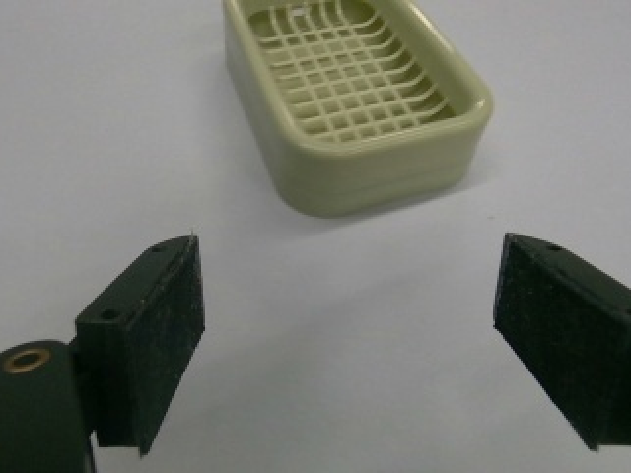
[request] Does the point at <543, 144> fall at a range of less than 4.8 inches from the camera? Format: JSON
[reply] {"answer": false}
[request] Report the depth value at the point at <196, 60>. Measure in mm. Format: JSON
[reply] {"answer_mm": 216}
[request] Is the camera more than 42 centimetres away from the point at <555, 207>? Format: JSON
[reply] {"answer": false}
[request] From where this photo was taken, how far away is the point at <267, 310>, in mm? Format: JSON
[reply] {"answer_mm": 141}
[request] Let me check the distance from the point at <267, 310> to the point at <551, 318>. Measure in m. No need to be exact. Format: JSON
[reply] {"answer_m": 0.09}
